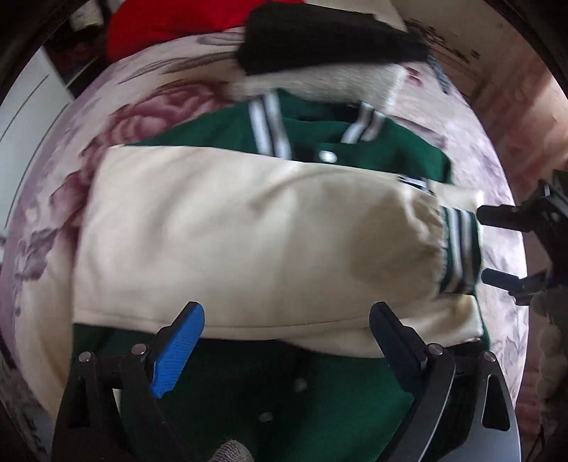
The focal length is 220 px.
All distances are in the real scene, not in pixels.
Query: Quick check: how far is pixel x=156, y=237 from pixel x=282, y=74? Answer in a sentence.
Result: That's roughly 28.2 cm.
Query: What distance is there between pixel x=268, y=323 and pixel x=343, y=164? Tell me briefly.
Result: Close to 18.5 cm.
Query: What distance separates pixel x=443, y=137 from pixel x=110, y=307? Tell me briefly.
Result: Close to 58.0 cm.
